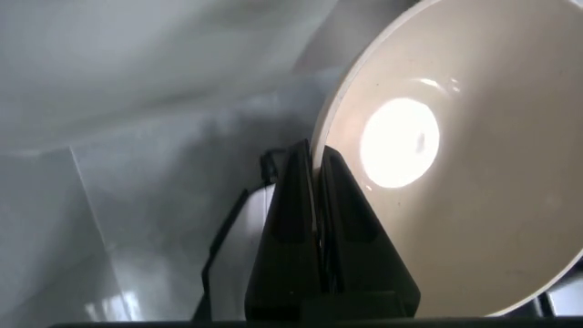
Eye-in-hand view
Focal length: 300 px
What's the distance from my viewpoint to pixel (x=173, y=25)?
290 mm
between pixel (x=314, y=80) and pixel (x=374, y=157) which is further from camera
Pixel (x=314, y=80)
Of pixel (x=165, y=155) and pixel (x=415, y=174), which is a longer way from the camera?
Pixel (x=165, y=155)
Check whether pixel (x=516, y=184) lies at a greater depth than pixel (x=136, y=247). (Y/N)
N
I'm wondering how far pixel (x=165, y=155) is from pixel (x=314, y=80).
365 mm
